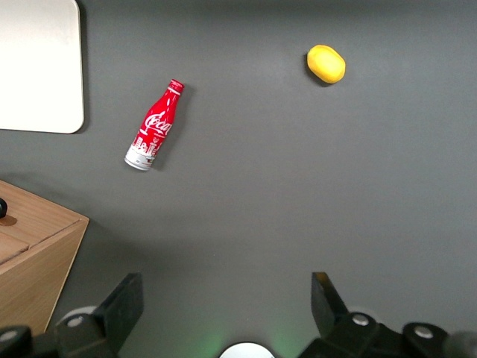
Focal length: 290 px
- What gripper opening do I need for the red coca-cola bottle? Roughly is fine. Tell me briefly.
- The red coca-cola bottle: about 5 cm.
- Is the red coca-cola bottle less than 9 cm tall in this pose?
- yep
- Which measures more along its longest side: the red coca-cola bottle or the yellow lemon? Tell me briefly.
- The red coca-cola bottle wins.
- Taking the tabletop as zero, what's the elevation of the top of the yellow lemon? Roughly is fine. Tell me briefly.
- It reaches 4 cm.
